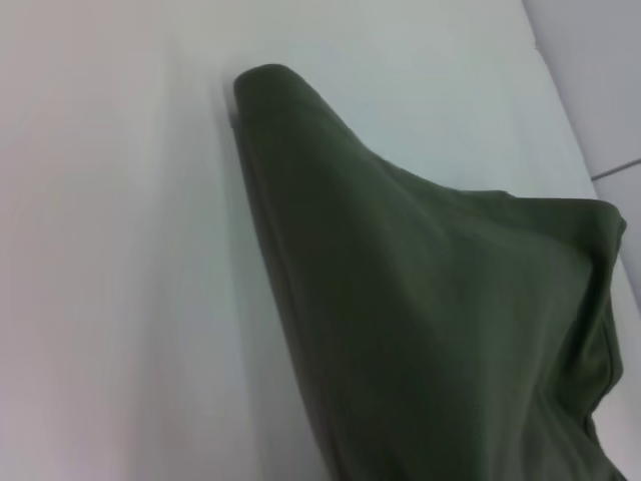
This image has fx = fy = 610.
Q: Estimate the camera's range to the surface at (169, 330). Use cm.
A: About 18.6 centimeters from the camera.
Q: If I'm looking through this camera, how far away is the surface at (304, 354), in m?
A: 0.232 meters from the camera.
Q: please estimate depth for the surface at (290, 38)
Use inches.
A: Its depth is about 12.1 inches.
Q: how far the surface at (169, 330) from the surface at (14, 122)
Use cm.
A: Just about 7.3 centimeters.
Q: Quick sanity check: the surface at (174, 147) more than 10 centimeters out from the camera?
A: yep
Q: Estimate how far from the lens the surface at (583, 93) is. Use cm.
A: Estimated at 78.7 centimeters.
